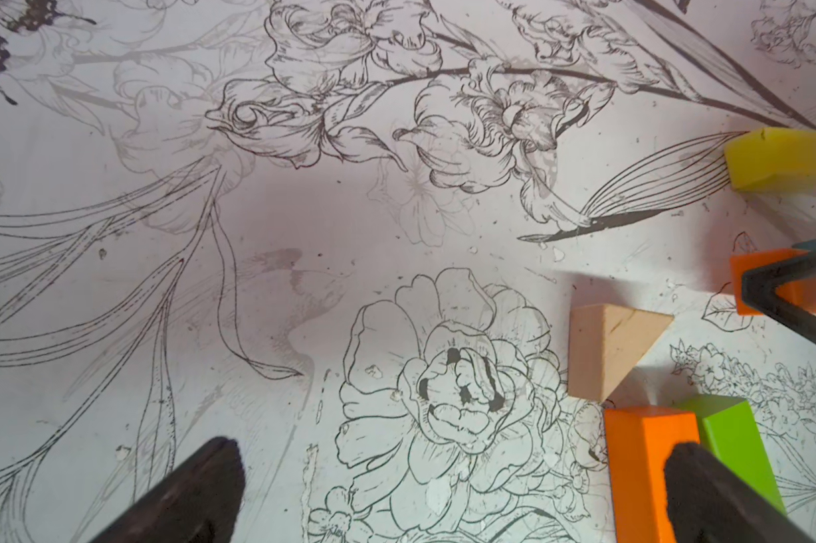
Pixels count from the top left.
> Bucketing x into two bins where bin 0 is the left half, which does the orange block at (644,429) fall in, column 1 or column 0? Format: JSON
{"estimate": "column 1"}
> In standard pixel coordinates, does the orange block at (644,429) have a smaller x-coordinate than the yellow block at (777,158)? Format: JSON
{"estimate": "yes"}
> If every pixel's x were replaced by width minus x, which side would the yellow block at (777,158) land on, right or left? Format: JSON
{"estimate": "left"}
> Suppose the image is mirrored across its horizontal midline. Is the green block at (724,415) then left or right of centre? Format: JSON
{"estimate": "right"}
